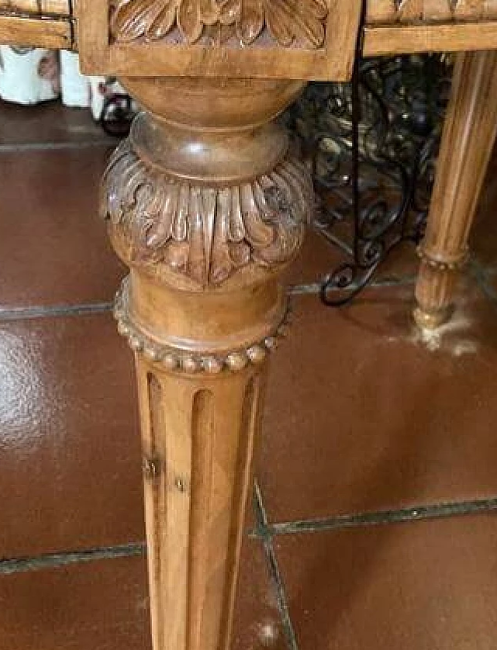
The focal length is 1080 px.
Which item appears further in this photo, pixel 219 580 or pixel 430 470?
pixel 430 470

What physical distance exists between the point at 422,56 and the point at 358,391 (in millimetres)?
452

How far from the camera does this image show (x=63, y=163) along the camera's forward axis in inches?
58.1

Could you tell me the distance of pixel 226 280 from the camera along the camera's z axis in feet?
1.55

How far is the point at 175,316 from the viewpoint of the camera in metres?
0.51

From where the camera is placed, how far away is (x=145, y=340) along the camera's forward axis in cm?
52

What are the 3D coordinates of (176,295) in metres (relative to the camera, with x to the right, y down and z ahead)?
(-0.03, -0.01, 0.50)

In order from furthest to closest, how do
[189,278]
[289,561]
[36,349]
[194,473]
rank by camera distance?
[36,349] → [289,561] → [194,473] → [189,278]

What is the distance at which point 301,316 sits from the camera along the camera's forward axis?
49.4 inches

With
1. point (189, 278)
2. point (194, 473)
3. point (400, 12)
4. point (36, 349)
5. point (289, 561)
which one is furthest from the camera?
point (36, 349)

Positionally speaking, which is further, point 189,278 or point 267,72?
point 189,278

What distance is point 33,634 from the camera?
3.05 feet

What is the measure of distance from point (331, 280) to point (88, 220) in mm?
330

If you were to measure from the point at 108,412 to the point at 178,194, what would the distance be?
2.26ft

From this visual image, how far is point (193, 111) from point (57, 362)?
78cm

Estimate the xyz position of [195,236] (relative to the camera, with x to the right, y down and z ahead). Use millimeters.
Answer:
(-23, -38, 464)

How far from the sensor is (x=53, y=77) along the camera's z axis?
1569 millimetres

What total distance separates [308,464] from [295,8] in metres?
0.75

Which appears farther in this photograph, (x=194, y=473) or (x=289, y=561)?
(x=289, y=561)

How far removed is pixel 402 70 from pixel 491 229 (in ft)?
0.80

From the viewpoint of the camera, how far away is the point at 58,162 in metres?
1.48

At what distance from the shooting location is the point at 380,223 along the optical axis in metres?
1.35

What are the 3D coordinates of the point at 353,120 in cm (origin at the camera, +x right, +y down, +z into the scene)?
(11, -21, 110)
